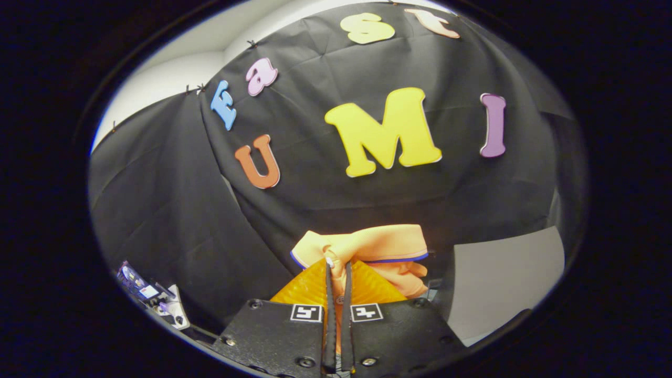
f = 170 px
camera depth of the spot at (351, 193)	0.71 meters
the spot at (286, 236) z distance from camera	1.03 meters
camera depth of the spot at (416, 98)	0.43 meters
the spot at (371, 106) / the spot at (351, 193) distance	0.40 meters
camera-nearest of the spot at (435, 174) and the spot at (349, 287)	The spot at (349, 287)
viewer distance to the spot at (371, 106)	0.49 meters
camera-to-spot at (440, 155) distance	0.51 meters
